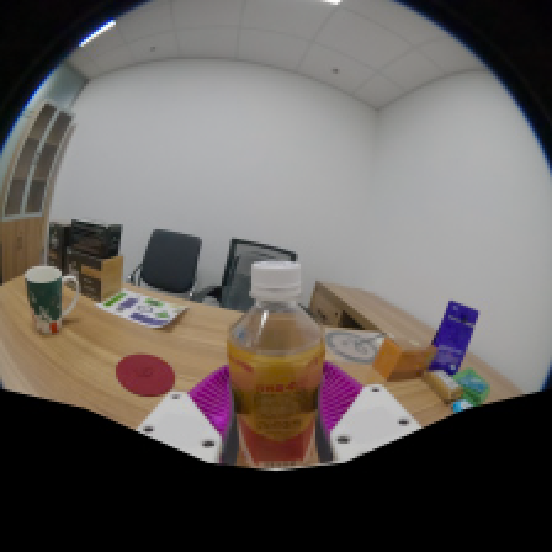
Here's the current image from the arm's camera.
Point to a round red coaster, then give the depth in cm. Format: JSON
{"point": [144, 375], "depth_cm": 22.0}
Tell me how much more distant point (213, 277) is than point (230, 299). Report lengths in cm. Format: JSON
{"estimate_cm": 48.0}
